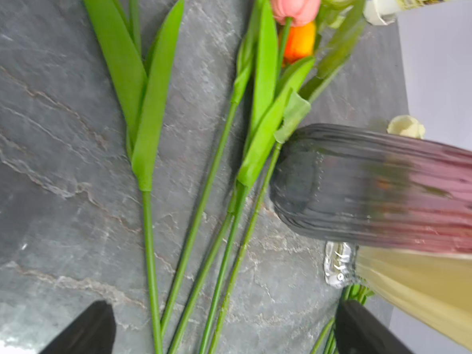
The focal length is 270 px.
Which way do you shift the gripper sideways to narrow the gap between it and the orange tulip seen at x=301, y=41? Answer: right
Tell me if the pink tulip seen at x=295, y=0 is on the right or left side of the gripper as shown in the photo. Answer: right
